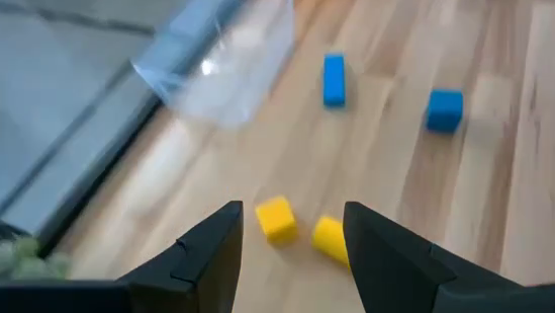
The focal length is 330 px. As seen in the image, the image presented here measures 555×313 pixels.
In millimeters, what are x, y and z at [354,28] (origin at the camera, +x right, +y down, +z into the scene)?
(108, -180, 468)

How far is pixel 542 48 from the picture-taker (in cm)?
39.0

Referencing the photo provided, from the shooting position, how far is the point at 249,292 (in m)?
0.292

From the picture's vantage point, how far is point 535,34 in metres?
0.403

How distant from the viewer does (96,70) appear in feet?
6.757

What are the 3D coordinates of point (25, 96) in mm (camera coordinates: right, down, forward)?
(-1620, -383, 2047)

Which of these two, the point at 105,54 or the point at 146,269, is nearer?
the point at 146,269

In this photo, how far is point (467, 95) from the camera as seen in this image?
370 mm

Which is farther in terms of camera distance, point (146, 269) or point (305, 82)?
point (305, 82)

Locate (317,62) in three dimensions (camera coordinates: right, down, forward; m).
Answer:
(0.054, -0.126, 0.442)

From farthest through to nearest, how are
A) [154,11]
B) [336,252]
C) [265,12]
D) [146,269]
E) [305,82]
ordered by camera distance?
[154,11] → [265,12] → [305,82] → [336,252] → [146,269]

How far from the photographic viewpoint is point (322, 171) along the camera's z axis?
0.348m

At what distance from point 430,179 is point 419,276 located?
0.284 meters

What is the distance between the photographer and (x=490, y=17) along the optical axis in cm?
43.3

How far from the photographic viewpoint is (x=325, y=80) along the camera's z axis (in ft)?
1.319

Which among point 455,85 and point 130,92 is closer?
point 455,85

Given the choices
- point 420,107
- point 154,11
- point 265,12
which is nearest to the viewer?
point 420,107

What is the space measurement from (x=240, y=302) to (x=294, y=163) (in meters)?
0.151

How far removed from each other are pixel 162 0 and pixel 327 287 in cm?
263.9

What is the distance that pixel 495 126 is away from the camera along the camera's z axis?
0.343 meters

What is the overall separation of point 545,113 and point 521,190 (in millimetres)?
100

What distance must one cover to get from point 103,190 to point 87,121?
1.651 meters

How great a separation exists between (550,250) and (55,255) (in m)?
0.472
